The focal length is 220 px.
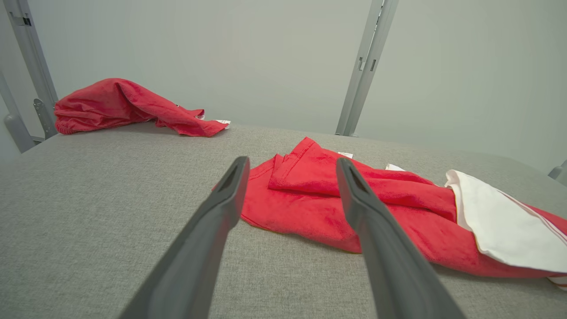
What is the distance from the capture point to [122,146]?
1.066 ft

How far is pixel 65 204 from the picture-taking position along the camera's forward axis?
22.1cm

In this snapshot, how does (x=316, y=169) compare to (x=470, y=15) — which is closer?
(x=316, y=169)

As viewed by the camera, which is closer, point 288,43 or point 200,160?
point 200,160

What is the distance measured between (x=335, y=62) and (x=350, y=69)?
0.057 metres

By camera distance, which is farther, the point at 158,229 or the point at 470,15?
the point at 470,15

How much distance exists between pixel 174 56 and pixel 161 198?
0.562 m

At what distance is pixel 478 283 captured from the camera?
8.17 inches

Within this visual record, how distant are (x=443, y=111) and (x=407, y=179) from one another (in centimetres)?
64.4

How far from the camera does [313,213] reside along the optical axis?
0.758 feet

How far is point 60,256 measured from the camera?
17.7 centimetres

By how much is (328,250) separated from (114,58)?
80.3 cm

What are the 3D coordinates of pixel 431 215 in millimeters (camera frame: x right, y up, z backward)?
(168, -71, -240)

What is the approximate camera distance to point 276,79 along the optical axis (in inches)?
27.23

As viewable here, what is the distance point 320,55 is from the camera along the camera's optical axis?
2.158ft

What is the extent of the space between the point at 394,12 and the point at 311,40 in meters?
0.248

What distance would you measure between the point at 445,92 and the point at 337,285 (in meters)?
0.809

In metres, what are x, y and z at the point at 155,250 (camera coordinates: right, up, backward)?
(-0.117, -0.090, -0.195)

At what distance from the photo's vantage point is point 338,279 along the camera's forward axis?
0.640ft

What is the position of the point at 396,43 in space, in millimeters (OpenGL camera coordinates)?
(346, 336, -648)

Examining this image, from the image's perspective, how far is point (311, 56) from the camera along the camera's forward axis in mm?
658

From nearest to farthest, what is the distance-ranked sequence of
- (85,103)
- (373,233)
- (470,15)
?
(373,233)
(85,103)
(470,15)

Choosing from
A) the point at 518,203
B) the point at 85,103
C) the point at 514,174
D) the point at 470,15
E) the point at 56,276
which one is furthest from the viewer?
the point at 470,15
